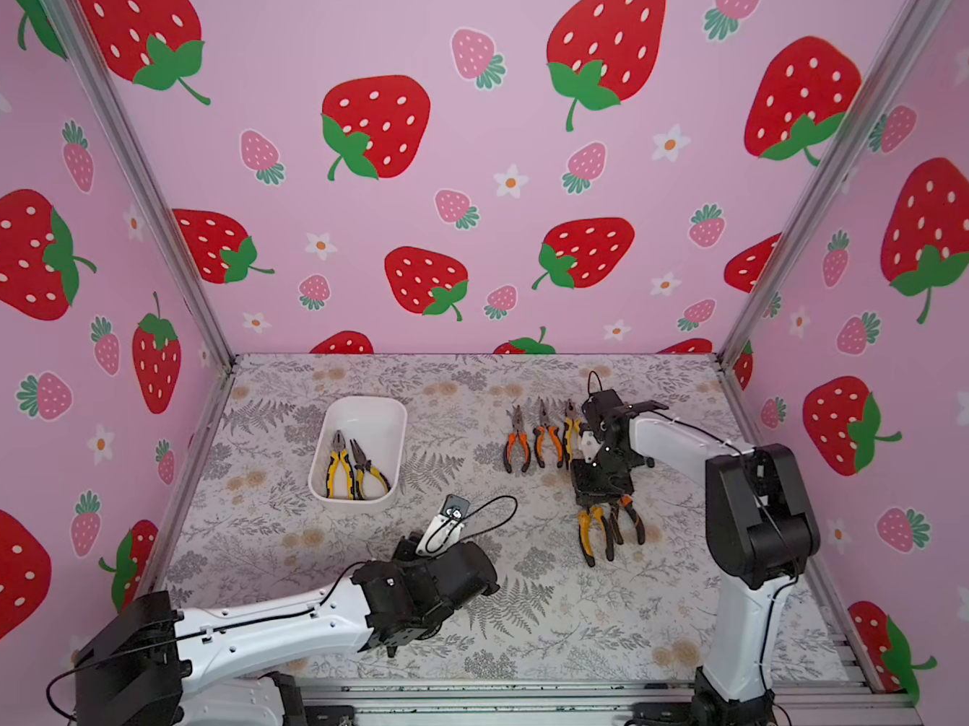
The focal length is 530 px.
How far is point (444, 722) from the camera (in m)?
0.771
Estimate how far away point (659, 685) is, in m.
0.817
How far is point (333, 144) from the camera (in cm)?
90.6
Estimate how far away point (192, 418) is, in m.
1.170
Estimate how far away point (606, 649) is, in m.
0.829
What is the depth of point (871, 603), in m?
0.851
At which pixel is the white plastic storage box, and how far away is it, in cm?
(378, 422), 109.6 cm
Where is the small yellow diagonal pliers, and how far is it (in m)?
(364, 465), 1.034 m
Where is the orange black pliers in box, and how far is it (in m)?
(539, 432), 1.088 m
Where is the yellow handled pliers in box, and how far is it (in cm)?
(571, 422), 109.6 cm
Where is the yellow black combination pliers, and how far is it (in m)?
(339, 451), 1.050 m
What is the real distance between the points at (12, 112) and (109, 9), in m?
0.222
